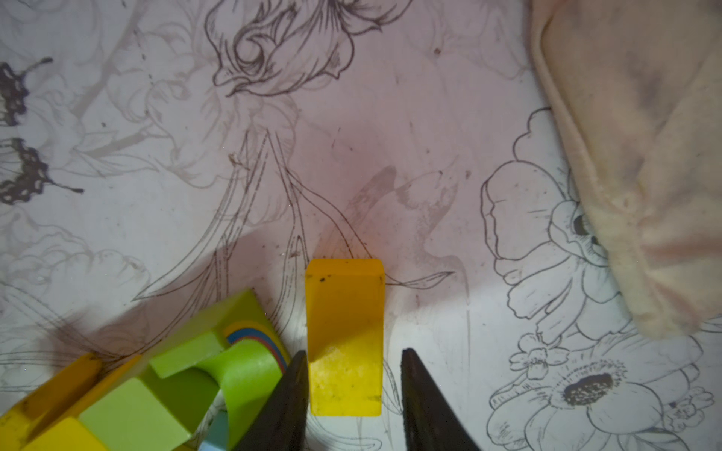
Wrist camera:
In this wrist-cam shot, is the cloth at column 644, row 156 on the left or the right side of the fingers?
right
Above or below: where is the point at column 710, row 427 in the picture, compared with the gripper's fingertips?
below
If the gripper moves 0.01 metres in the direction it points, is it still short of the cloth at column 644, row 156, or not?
yep
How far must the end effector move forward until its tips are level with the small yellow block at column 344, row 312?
0.5 centimetres
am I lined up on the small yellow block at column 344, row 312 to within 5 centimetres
yep
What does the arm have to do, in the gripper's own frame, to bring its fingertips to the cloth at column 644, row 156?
right 10.1 centimetres, up 6.7 centimetres and forward 2.7 centimetres
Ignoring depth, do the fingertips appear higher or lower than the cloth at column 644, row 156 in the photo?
lower
